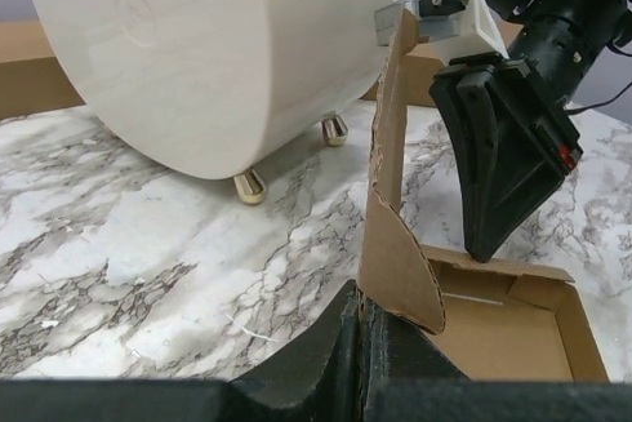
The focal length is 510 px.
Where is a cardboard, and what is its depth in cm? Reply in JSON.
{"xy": [19, 76], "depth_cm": 43.4}
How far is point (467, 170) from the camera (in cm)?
34.3
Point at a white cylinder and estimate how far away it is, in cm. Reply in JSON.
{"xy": [212, 34], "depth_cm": 30.9}
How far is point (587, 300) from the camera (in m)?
0.395
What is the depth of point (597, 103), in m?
0.729
